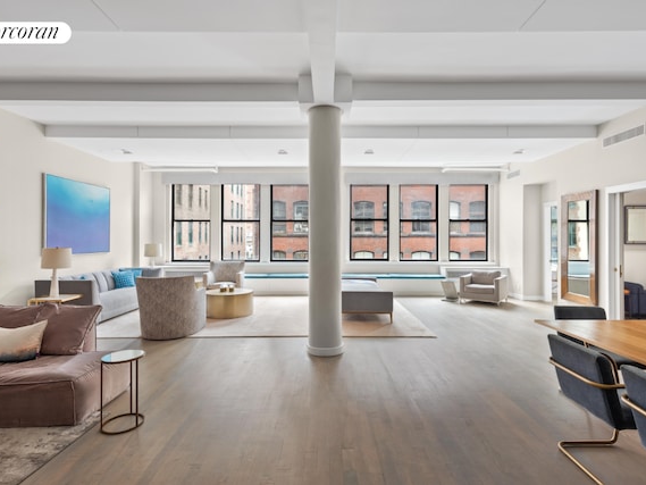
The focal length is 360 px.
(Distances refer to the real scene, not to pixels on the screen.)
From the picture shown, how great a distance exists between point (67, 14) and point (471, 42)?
11.2 feet

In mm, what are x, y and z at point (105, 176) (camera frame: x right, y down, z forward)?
(-4647, -1400, 7508)

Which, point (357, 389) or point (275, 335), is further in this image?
point (275, 335)

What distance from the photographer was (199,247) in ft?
32.0

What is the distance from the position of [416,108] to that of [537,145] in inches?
126

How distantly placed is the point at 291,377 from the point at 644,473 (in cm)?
266

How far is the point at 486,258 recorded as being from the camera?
9.73 m

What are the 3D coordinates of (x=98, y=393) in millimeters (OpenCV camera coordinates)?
(-1845, 1238, 2889)

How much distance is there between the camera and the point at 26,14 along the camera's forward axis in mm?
2624

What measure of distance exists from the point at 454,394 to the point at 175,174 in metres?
8.42

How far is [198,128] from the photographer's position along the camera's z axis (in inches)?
236

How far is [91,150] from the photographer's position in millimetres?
6799

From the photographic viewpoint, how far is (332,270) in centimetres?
439

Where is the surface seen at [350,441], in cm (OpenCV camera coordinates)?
(19, 138, 250)

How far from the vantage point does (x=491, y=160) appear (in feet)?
27.0

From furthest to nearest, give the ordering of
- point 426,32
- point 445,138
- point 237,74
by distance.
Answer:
1. point 445,138
2. point 237,74
3. point 426,32

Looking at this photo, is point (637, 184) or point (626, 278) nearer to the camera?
point (637, 184)

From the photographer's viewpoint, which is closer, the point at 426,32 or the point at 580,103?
the point at 426,32

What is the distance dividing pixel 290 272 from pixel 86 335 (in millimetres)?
6304

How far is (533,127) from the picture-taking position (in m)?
6.05

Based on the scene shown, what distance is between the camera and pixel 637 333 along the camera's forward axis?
8.70 feet

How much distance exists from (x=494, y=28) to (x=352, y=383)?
3.32m

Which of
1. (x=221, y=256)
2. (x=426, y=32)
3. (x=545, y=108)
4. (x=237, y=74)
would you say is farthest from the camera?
(x=221, y=256)
